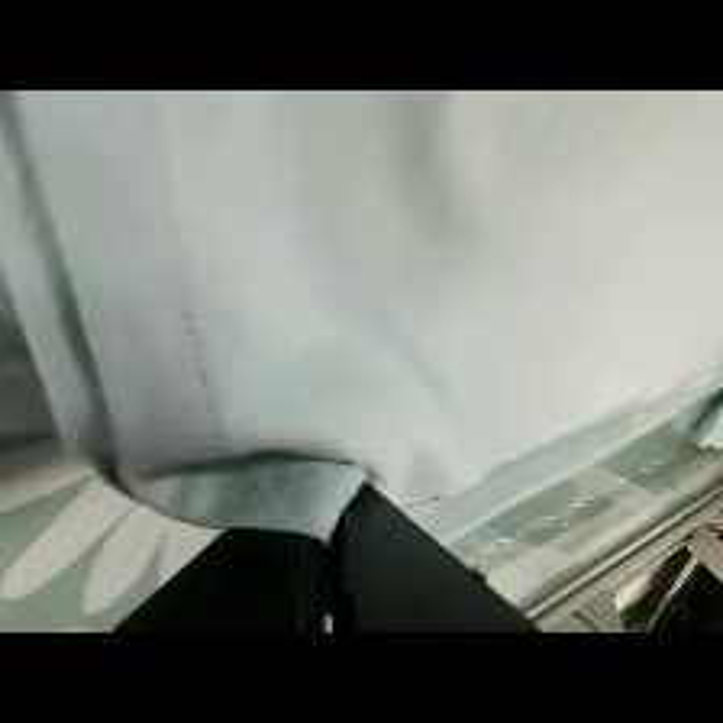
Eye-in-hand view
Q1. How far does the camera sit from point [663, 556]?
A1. Roughly 53.9 cm from the viewpoint.

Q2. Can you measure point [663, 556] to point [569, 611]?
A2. That's roughly 12.5 cm.

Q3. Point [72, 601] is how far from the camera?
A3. Somewhere near 16.7 cm.

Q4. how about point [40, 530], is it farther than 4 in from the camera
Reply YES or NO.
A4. YES.

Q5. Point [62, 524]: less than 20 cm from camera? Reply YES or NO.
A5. YES.

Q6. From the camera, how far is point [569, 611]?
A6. Around 45.4 cm.

